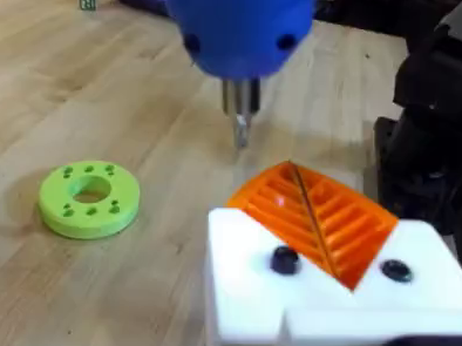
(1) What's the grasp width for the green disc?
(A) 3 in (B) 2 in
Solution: A
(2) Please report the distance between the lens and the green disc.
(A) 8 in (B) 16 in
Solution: B
